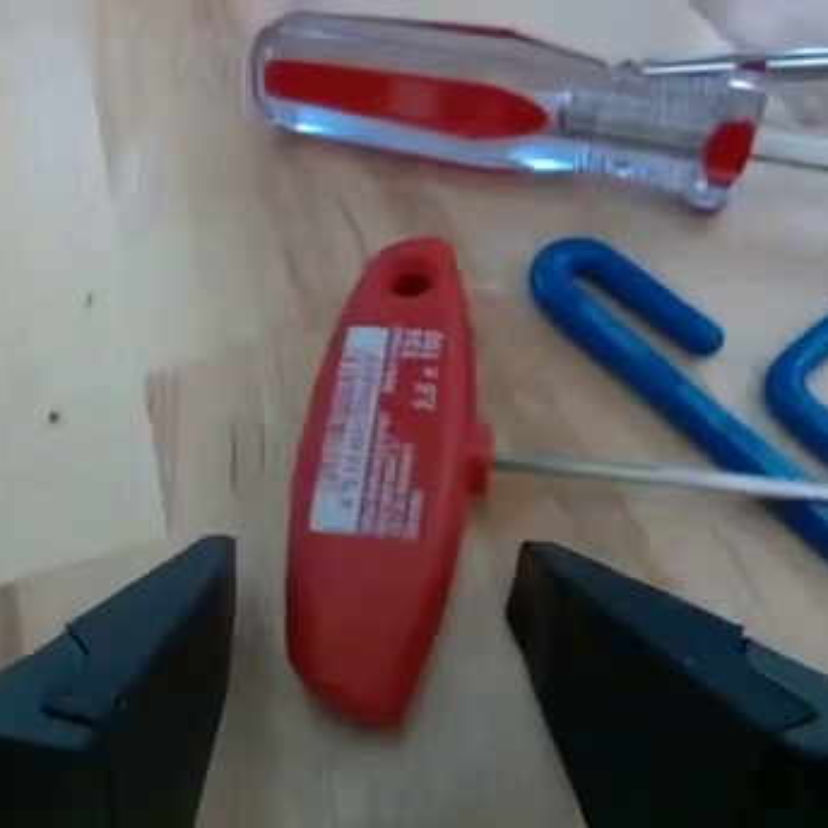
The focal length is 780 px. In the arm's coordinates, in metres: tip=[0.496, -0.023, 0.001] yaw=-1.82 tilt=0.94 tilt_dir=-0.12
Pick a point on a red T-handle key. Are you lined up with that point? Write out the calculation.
Red T-handle key: at (374, 511)
Going straight down, the gripper lands at: (381, 580)
Offset right in the picture ≈ 0.000 m
Offset up in the picture ≈ 0.002 m
Picture right, in the arm's axes = (cos(yaw), sin(yaw)) = (cos(-1.82), sin(-1.82)) = (-0.247, -0.969)
Picture up, in the arm's axes = (-sin(yaw), cos(yaw)) = (0.969, -0.247)
Move = offset right * picture right + offset up * picture up = 0.000 * (-0.247, -0.969) + 0.002 * (0.969, -0.247) = (0.002, 0.000) m
Target = tip + move = (0.496, -0.023) + (0.002, 0.000) = (0.498, -0.023) m
Distance to move = sqrt(0.002^2 + 0.000^2) = 0.002 m
Lined up (within 0.02 m)? 0.002 < 0.02, so yes
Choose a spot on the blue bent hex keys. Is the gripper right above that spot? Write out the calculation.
Blue bent hex keys: at (730, 427)
Going straight down, the gripper lands at: (381, 580)
Offset right in the picture ≈ 0.051 m
Offset up in the picture ≈ 0.019 m
Picture right, in the arm's axes = (cos(yaw), sin(yaw)) = (cos(-1.82), sin(-1.82)) = (-0.247, -0.969)
Picture up, in the arm's axes = (-sin(yaw), cos(yaw)) = (0.969, -0.247)
Move = offset right * picture right + offset up * picture up = 0.051 * (-0.247, -0.969) + 0.019 * (0.969, -0.247) = (0.006, -0.054) m
Target = tip + move = (0.496, -0.023) + (0.006, -0.054) = (0.502, -0.077) m
Distance to move = sqrt(0.006^2 + (-0.054)^2) = 0.054 m
Lined up (within 0.02 m)? 0.054 >= 0.02, so no
